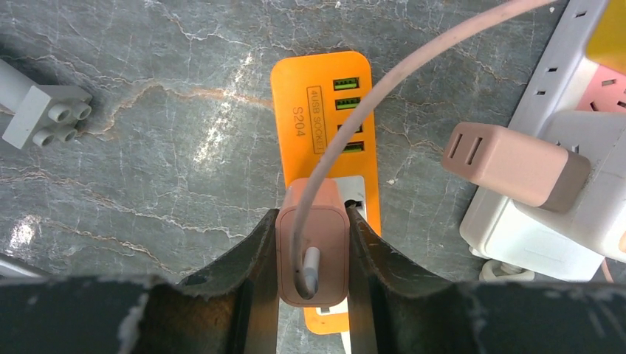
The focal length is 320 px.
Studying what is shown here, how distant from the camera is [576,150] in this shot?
142 millimetres

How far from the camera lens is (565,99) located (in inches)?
6.39

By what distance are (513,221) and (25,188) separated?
28.5 cm

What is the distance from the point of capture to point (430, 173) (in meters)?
0.201

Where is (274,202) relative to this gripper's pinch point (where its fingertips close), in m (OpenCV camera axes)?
(-0.025, -0.003, 0.051)

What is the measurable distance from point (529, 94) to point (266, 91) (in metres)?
0.152

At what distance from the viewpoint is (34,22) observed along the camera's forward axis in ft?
0.545

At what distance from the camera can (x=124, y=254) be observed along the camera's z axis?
0.203 metres

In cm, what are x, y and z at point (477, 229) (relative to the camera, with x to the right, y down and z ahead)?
(9.5, 3.1, 18.9)

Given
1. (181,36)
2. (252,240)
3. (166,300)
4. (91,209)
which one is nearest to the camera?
(166,300)

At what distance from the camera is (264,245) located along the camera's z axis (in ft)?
0.326

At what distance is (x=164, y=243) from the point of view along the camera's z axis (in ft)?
0.666

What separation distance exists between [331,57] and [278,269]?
99 mm

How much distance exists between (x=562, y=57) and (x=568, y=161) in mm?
75

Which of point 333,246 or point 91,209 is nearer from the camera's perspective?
point 333,246

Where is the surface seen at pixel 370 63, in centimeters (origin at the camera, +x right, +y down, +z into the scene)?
(3.0, -6.6, 18.1)

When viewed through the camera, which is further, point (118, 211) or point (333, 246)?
point (118, 211)

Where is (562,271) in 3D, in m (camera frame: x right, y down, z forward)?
(0.147, 0.056, 0.190)

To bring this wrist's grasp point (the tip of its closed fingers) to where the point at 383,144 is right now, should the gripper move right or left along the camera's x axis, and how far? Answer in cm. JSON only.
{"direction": "right", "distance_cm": 4.2}

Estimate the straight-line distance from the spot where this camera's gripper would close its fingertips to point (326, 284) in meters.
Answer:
0.035

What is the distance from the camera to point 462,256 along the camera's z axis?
21.7 centimetres

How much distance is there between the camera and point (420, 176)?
0.659 feet

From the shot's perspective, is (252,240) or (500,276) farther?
(500,276)

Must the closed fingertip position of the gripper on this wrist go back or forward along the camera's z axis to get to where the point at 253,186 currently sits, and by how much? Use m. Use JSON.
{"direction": "forward", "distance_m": 0.047}

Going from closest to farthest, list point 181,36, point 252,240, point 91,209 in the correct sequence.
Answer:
1. point 252,240
2. point 181,36
3. point 91,209

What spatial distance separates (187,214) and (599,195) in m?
0.206
